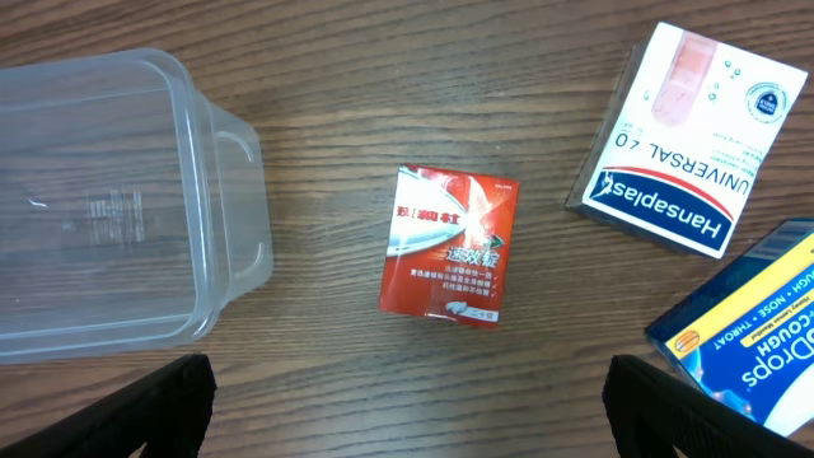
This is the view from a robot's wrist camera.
Operator: teleop check: sideways distance from claw to the bandage box located at column 705, row 97? Reply in plain English.
Robot: The side-to-side move that centers the gripper on the bandage box located at column 705, row 97 is 6.3 inches right.
Operator: I want to know how far the bandage box located at column 705, row 97 is from the camera. Reply in plain English.
Robot: The camera's distance to the bandage box located at column 705, row 97 comes out to 8.6 inches.
Operator: How far to the side of the end effector does the container located at column 136, row 234 lie? Reply in plain English.
Robot: The TCP must translate sideways to align with the container located at column 136, row 234, by 7.5 inches left.
Operator: How far do you have to raise or lower the gripper, in its own frame, to point straight at the bandage box located at column 705, row 97? Reply in plain English.
Robot: According to the wrist camera, the bandage box located at column 705, row 97 sits relative to the claw's center line at 1.7 inches up.
